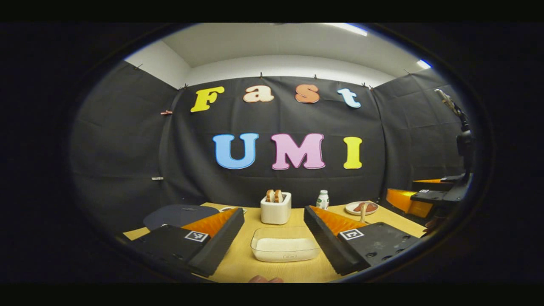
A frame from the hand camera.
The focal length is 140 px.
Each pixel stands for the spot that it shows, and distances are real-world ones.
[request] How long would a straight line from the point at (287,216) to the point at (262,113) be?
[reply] approx. 0.768 m
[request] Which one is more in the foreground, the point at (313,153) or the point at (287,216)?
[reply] the point at (287,216)
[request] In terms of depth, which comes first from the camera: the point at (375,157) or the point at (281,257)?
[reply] the point at (281,257)
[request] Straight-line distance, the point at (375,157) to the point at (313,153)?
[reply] approx. 0.483 m
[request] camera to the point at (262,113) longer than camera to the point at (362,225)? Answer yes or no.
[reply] yes
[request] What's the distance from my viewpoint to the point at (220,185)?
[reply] approx. 0.904 m
